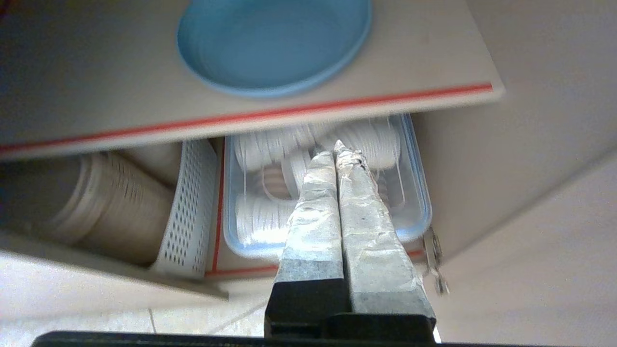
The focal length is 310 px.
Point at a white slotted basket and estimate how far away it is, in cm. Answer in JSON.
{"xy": [181, 259], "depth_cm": 54.4}
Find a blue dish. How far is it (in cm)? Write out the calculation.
Pixel: (264, 47)
Edges: (178, 48), (359, 48)
Size in pixels = 359 − 178 = 181 px
Physical size ≈ 18.3 cm
Distance from the camera = focal length × physical size ÷ size in pixels = 310 × 18.3 ÷ 181 = 31.3 cm
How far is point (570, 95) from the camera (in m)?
0.20
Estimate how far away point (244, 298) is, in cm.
69.6
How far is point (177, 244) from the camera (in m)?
0.53
